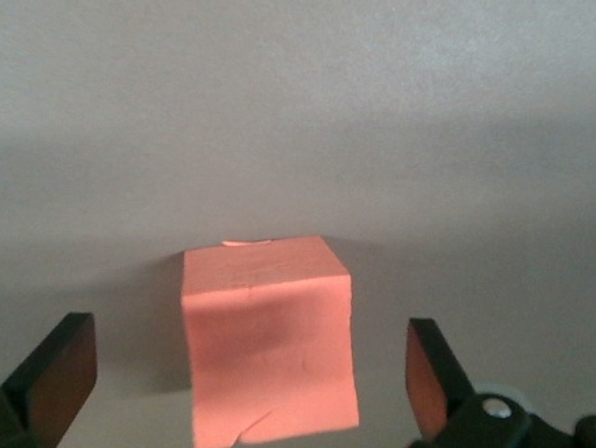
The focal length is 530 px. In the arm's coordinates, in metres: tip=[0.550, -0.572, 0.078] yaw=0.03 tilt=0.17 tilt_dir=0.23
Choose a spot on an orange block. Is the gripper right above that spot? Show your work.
Orange block: at (270, 339)
Going straight down, the gripper lands at: (246, 325)
Gap right in the picture ~ 0.008 m
Gap up in the picture ~ -0.006 m
Picture right, in the arm's axes = (cos(yaw), sin(yaw)) = (cos(0.03), sin(0.03)) = (1.000, 0.030)
Picture up, in the arm's axes = (-sin(yaw), cos(yaw)) = (-0.030, 1.000)
Move = gap right * picture right + gap up * picture up = 0.008 * (1.000, 0.030) + (-0.006) * (-0.030, 1.000) = (0.008, -0.006) m
New position = tip + move = (0.550, -0.572) + (0.008, -0.006) = (0.558, -0.578) m
Distance to move = sqrt(0.008**2 + (-0.006)**2) = 0.010 m
Lined up (within 0.02 m)? 0.010 < 0.02, so yes
